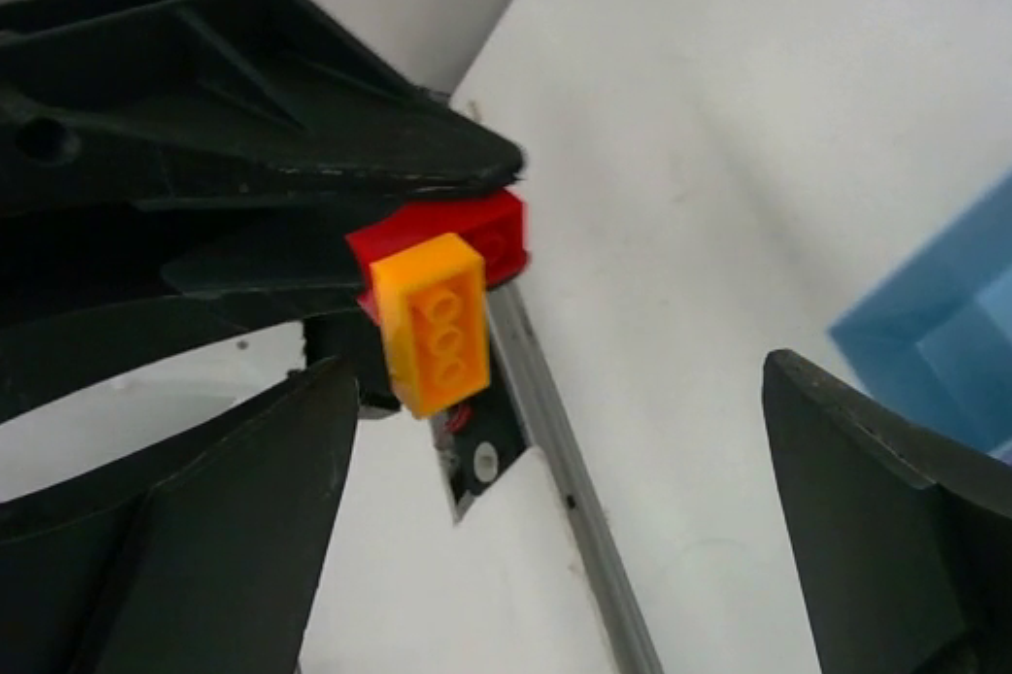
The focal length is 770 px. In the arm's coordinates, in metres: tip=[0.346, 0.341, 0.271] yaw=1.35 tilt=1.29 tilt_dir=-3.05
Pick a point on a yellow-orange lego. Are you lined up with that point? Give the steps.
Yellow-orange lego: at (430, 284)
Where the gripper would land if lowered vertically: (559, 369)
Error right in the picture ≈ 0.004 m
Error up in the picture ≈ 0.011 m
Picture right, in the arm's axes = (cos(yaw), sin(yaw)) = (cos(1.35), sin(1.35)) = (0.219, 0.976)
Picture up, in the arm's axes = (-sin(yaw), cos(yaw)) = (-0.976, 0.219)
Move = error right * picture right + error up * picture up = 0.004 * (0.219, 0.976) + 0.011 * (-0.976, 0.219) = (-0.010, 0.006) m
New position = tip + move = (0.346, 0.341) + (-0.010, 0.006) = (0.336, 0.347) m
Distance to move = sqrt((-0.010)^2 + 0.006^2) = 0.012 m
Lined up (within 0.02 m)? 0.012 < 0.02, so yes
